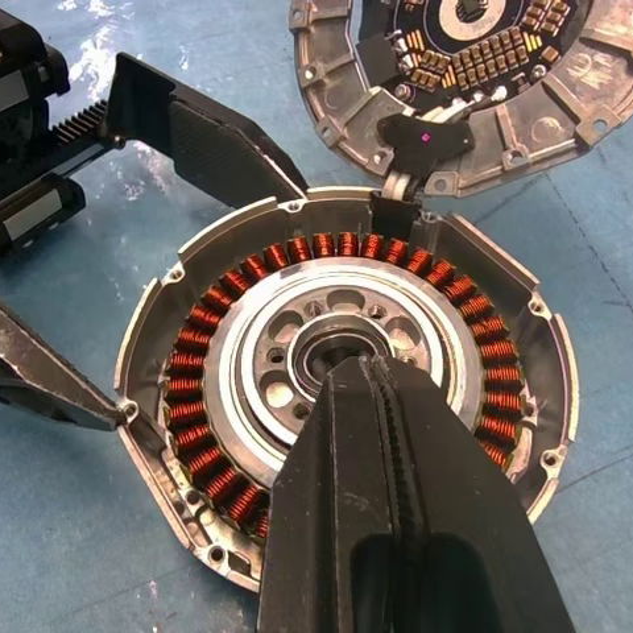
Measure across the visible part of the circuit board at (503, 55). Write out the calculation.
Physical span ≈ 3.7 cm
Edges: (396, 55), (561, 55)
Apparent span = 561 − 396 = 165 px
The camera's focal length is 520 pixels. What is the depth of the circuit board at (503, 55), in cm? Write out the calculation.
Depth = focal length × physical span / apparent span = 520 × 3.7 / 165 = 11.7 cm
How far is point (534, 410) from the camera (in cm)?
11.3
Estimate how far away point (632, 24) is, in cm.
10.6
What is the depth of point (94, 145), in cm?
16.3
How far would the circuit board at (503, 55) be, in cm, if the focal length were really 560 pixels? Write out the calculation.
Depth = focal length × physical span / apparent span = 560 × 3.7 / 165 = 12.6 cm
